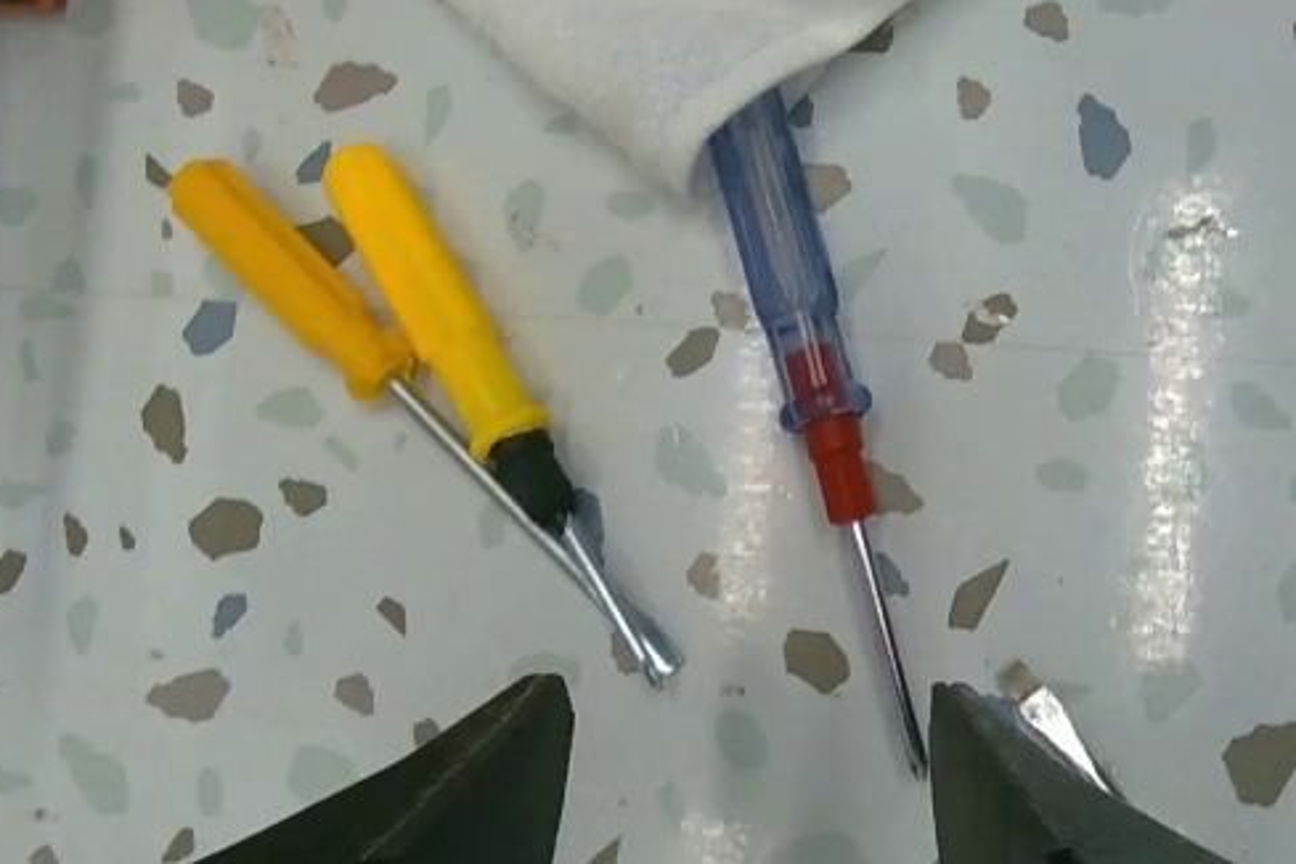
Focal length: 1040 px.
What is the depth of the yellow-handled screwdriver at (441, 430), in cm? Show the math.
True size ≈ 16.0 cm
Edge pixels: (184, 168), (675, 670)
Apparent size = √((675 − 184)² + (670 − 168)²) = 702 px
Distance = focal length × true size ÷ apparent size = 1040 × 16.0 ÷ 702 = 23.7 cm
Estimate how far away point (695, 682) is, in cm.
23.2
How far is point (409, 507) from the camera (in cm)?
24.1
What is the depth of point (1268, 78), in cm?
22.7
